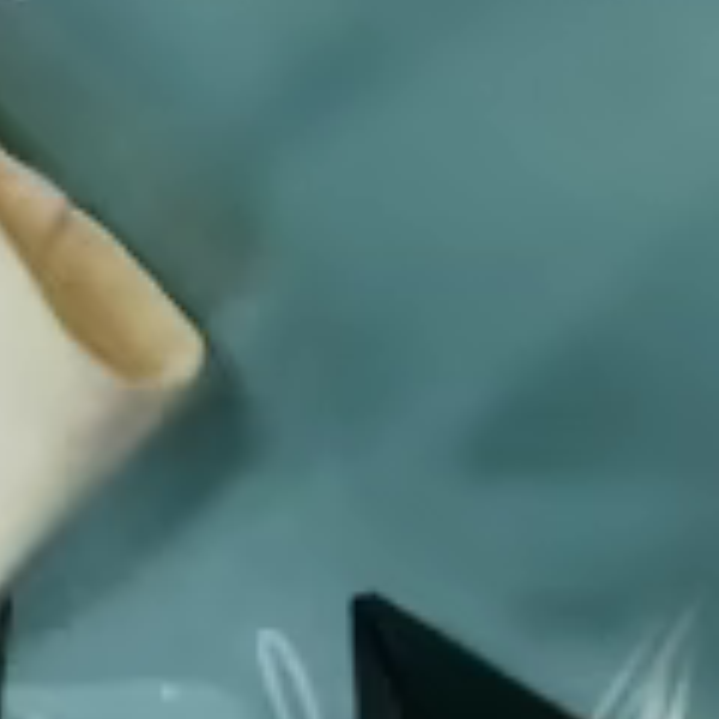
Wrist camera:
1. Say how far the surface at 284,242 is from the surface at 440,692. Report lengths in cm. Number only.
5.6
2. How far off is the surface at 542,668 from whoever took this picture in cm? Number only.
17.1
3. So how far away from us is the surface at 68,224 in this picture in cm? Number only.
17.8
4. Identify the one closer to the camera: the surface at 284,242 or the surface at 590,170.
surface at 590,170
